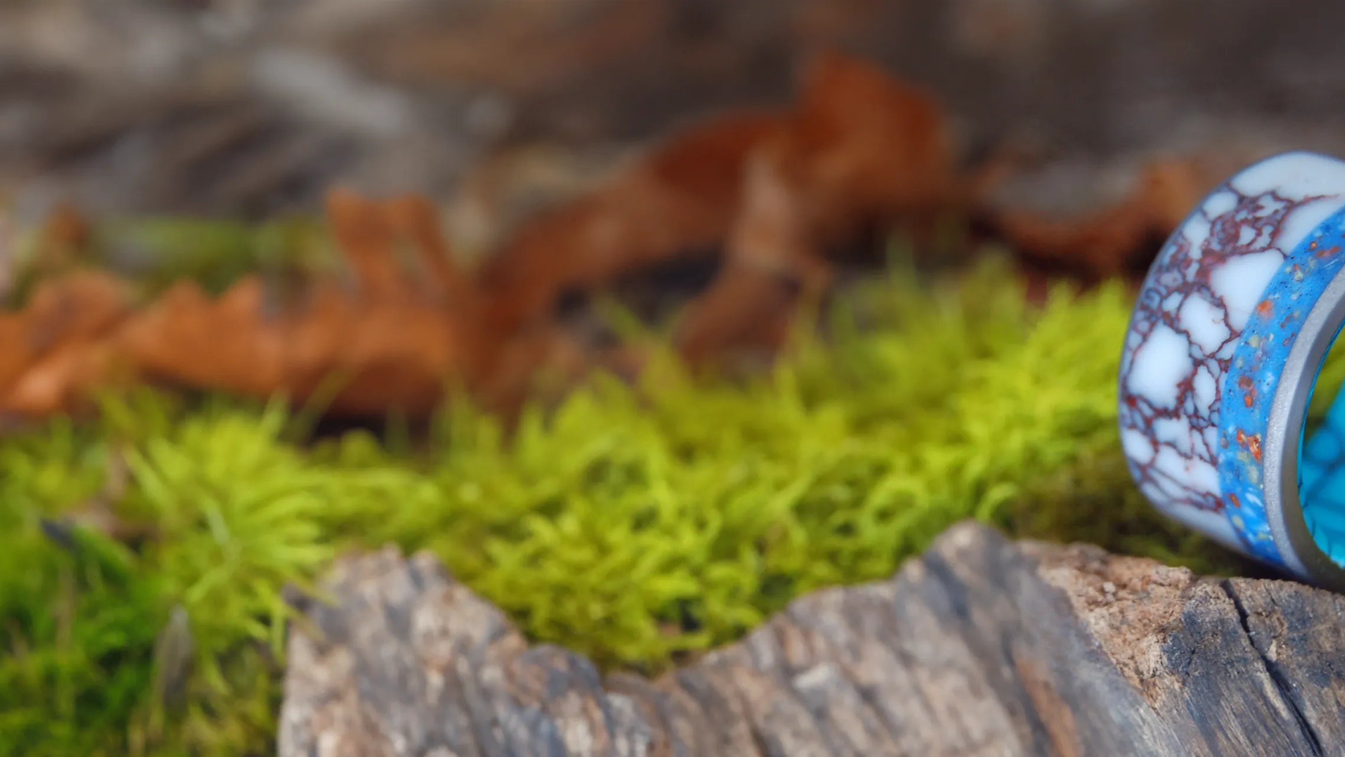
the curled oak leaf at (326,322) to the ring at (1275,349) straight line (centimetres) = 6
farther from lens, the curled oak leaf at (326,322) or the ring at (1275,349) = curled oak leaf
